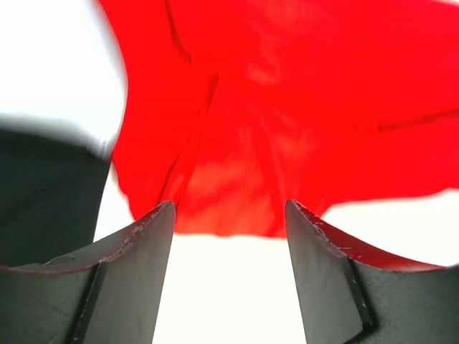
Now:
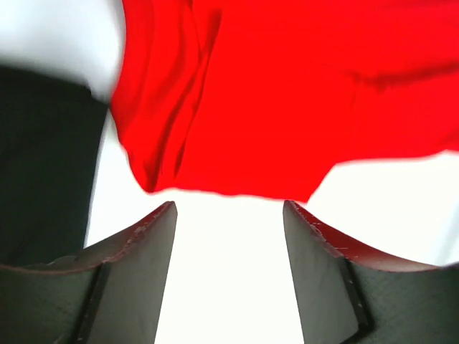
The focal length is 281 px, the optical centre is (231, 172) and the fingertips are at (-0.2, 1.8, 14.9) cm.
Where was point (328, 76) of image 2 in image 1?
[326, 124]
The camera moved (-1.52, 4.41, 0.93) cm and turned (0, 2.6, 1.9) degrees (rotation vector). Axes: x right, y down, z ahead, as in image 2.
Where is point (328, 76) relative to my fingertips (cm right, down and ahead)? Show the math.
Match in image 1: (326, 124)
Lens distortion: small
With the camera's turn undone = (326, 124) rotated by (0, -2.6, -1.9) degrees = (310, 122)
Parallax in y = 122 - 76 = 46 px
Pixels from centre = 122 - 172 = -50 px
Depth = (focal length * move down - pixels from centre * move ahead) / parallax = (281 * 4.41 - (-50) * 0.93) / 46 = (1239.21 - (-46.5)) / 46 = 1285.71 / 46 = 28.0 cm
Right of the camera = (x - centre x) * depth / focal length = (328 - 231) * 28.0 / 281 = 9.7 cm
Down from the camera = (y - centre y) * depth / focal length = (76 - 172) * 28.0 / 281 = -9.6 cm
From the fingertips = (right, down, depth) - fingertips = (9.7, -9.6, 28.0) - (-0.2, 1.8, 14.9) = (9.9, -11.4, 13.1) cm
Between the fingers? no
